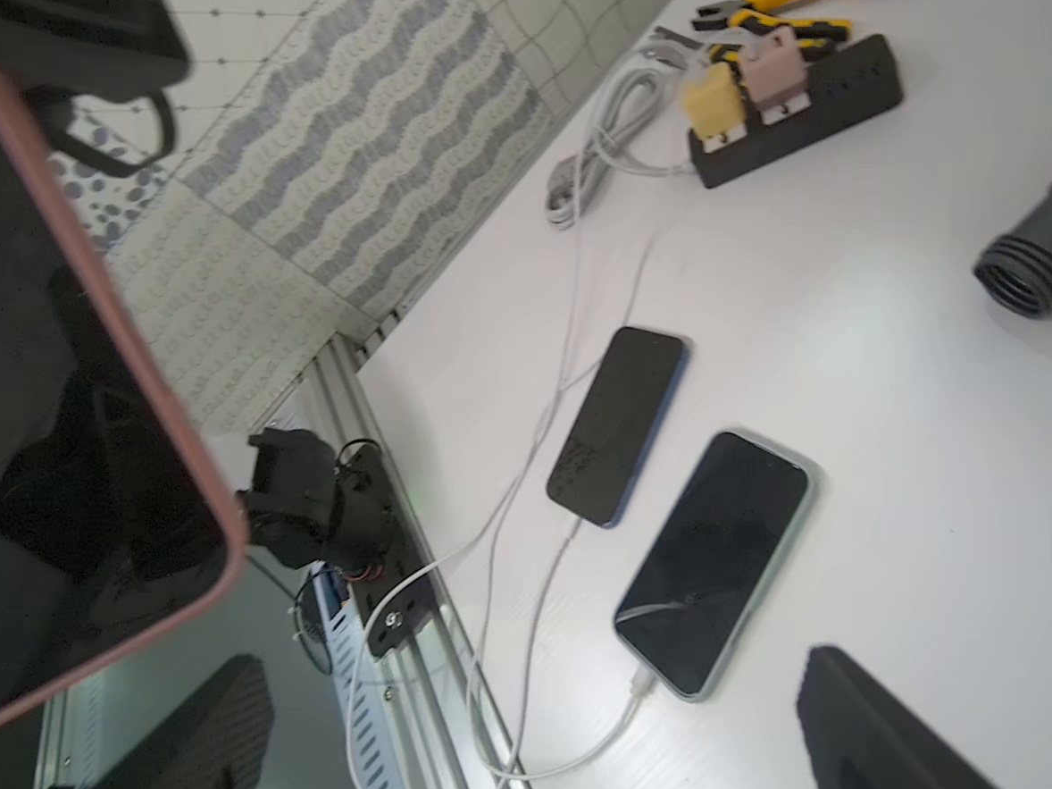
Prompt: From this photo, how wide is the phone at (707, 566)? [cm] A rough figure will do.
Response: The phone at (707, 566): about 7 cm.

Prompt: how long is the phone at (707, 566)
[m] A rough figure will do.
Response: It comes to about 0.15 m.

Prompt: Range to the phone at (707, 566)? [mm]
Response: Roughly 378 mm from the viewpoint.

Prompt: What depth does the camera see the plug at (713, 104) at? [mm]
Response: I'd estimate 485 mm.

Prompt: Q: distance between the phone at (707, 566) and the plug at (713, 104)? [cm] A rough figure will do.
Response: Approximately 33 cm.

